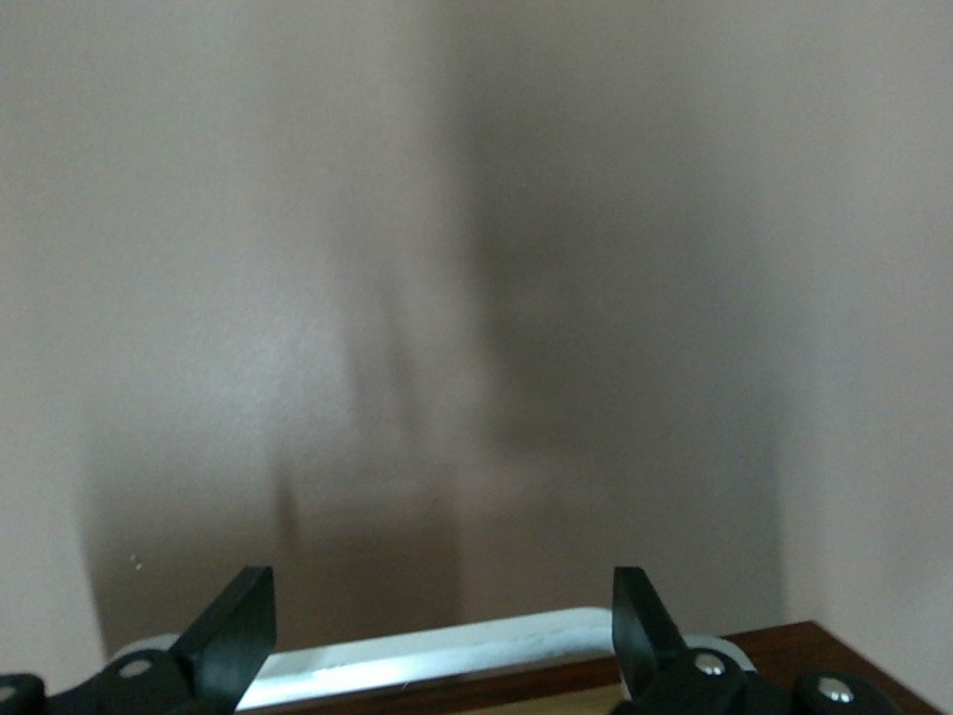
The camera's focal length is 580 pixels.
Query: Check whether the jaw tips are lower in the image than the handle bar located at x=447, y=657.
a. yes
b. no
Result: b.
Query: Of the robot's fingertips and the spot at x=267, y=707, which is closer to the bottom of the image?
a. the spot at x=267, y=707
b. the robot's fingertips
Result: a.
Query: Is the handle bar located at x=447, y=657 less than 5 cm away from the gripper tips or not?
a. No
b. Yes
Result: b.
